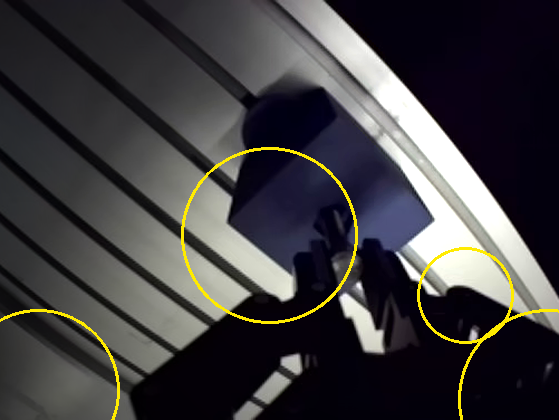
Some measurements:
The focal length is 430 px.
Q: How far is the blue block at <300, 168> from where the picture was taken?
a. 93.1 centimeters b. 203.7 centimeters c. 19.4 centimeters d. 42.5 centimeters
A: c
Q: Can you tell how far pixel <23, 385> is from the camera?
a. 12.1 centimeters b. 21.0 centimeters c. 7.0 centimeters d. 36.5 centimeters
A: d
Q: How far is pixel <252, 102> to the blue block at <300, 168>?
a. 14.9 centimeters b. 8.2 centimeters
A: b
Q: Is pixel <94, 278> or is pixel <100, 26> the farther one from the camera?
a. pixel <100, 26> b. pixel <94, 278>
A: b
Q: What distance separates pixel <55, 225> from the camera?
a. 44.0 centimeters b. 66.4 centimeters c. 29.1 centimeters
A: c
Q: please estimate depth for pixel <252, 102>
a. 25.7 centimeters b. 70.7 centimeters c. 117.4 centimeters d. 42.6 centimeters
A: a
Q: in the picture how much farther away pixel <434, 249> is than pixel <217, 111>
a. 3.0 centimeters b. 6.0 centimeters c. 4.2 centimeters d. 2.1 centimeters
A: c
